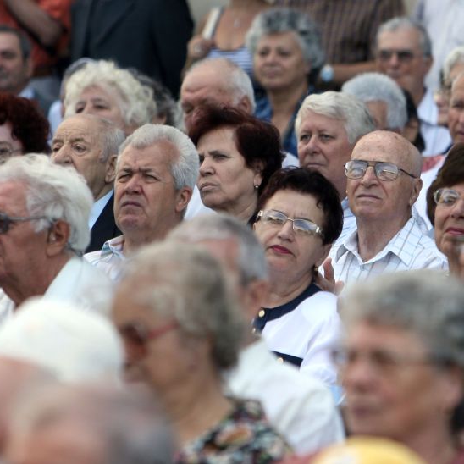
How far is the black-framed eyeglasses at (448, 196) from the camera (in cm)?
1312.5
